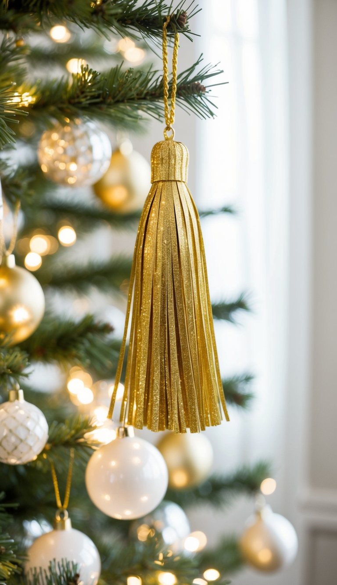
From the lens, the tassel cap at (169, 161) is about 460 mm away.
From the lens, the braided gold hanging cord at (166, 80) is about 459 mm away.
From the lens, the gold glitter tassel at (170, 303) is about 454 mm away.
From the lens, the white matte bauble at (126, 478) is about 502 mm away.
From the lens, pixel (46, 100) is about 550 mm away.
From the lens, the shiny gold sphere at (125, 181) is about 708 mm away.
